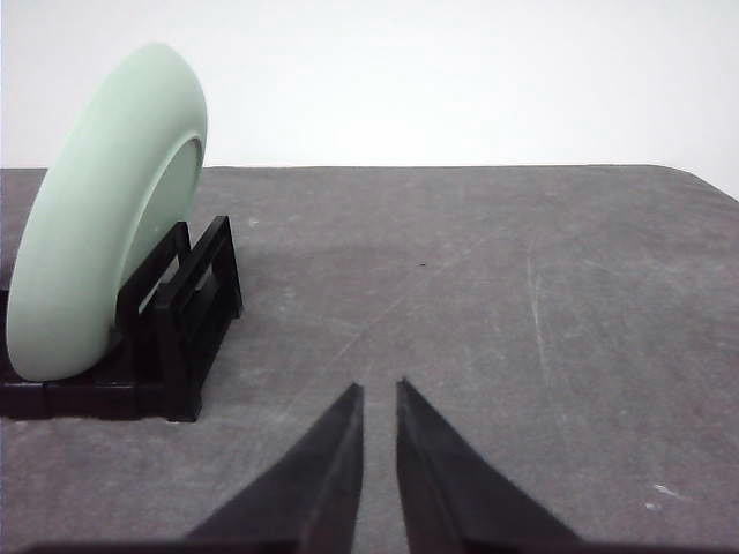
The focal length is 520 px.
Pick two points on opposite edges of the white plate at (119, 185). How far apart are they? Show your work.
Real span ≈ 17.4 cm
Opposite edges: (16, 369), (189, 68)
Span in pixels = √((189 − 16)² + (369 − 68)²) = 347 px
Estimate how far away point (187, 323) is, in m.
0.307
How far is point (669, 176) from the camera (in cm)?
68.4
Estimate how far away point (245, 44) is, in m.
0.648
